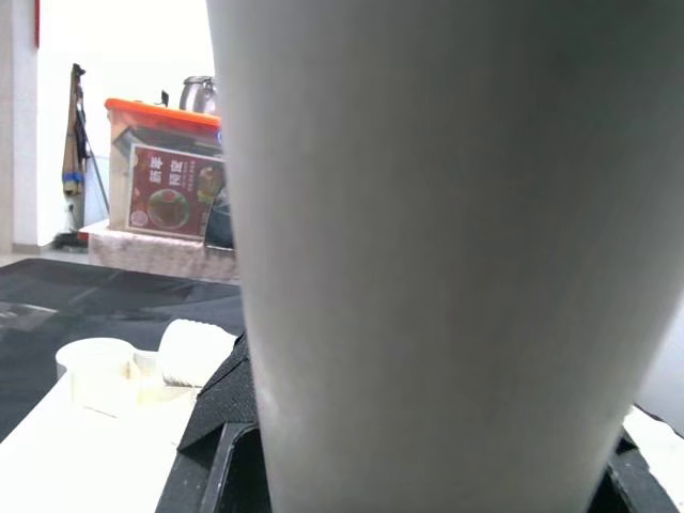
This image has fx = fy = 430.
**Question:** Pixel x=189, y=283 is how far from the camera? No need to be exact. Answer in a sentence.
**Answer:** I'd estimate 689 millimeters.

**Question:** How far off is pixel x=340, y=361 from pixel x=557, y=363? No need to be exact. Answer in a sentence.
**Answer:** They're about 25 millimeters apart.

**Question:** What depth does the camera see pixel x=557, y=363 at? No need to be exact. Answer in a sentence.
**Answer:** That's 49 millimeters.

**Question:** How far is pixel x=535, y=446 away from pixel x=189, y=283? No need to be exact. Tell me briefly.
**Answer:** approx 692 millimeters

